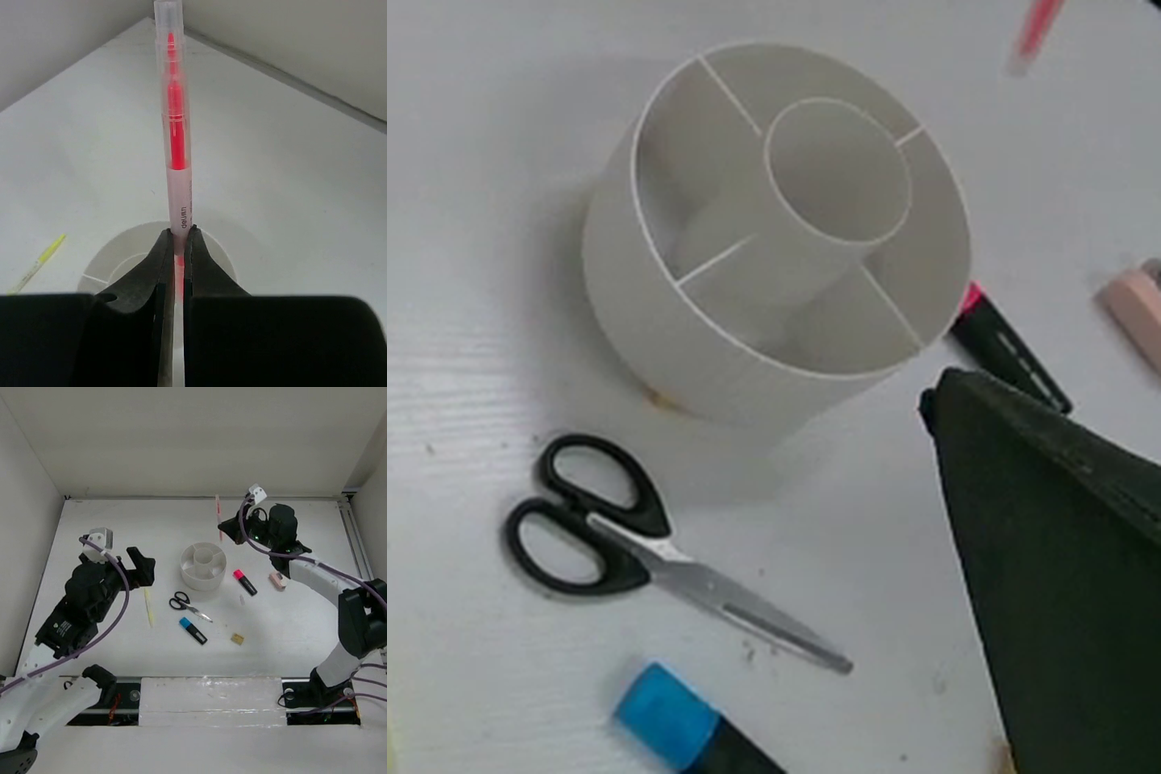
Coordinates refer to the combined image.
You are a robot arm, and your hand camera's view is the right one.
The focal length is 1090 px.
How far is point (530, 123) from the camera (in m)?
0.51
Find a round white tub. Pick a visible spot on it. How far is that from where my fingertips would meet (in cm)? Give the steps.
Where the fingertips would meet: pixel (607, 392), depth ≈ 14.9 cm
Round white tub: pixel (776, 237), depth ≈ 39.8 cm
Ahead = object depth − fingertip depth = 39.8 − 14.9 = 24.9 cm
Right of the fingertips ≈ 5.2 cm
Down from the fingertips ≈ -2.9 cm
Distance = √(ahead² + right² + down²) = √(24.9² + 5.2² + (-2.9)²) = 25.6 cm
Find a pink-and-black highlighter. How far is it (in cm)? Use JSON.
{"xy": [1009, 348], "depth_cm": 53.5}
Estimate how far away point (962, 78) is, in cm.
62.0
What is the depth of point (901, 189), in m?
0.41
